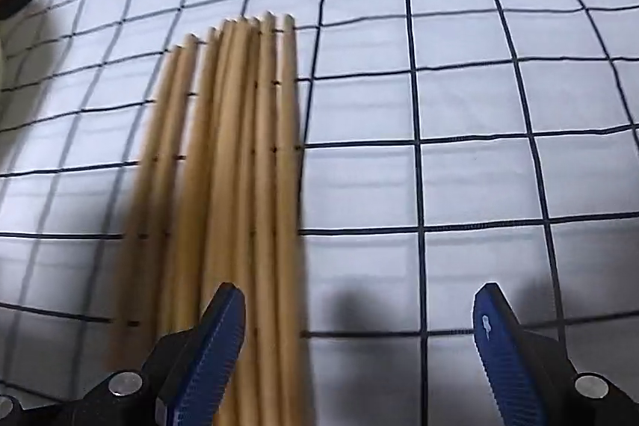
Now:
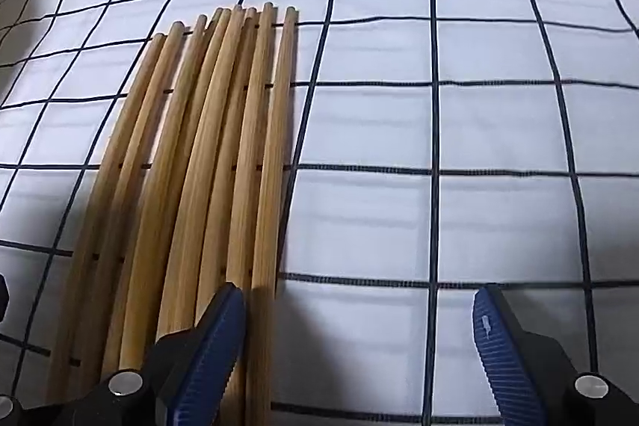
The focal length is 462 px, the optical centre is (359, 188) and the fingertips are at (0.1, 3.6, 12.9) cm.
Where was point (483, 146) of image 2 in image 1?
[456, 118]
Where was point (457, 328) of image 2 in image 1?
[445, 261]
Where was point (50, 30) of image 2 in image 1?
[69, 49]
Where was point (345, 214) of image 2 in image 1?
[348, 180]
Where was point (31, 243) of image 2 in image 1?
[81, 233]
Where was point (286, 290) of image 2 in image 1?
[306, 243]
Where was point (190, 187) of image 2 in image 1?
[220, 171]
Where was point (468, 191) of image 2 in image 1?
[445, 155]
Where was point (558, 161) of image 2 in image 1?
[518, 125]
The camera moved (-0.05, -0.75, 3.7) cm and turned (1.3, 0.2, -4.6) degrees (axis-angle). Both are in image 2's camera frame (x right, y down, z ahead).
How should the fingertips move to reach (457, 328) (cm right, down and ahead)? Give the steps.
Same point in image 1: (445, 261)
Lens distortion: too large to triangulate
Depth by eye ≈ 12.3 cm
Right of the camera ≈ 2.8 cm
Down from the camera ≈ 3.9 cm
Offset = (right, down, depth) - fingertips = (2.8, 3.9, 12.3) - (0.1, 3.6, 12.9) = (2.7, 0.3, -0.6) cm
Would the fingertips close on that exact spot? maybe
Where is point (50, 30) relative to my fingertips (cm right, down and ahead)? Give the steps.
Same point in image 1: (69, 49)
Lens distortion: too large to triangulate
Depth by eye ≈ 23.5 cm
Right of the camera ≈ -19.8 cm
Down from the camera ≈ -10.2 cm
Offset = (right, down, depth) - fingertips = (-19.8, -10.2, 23.5) - (0.1, 3.6, 12.9) = (-19.9, -13.8, 10.6) cm
Would the fingertips close on that exact spot? no
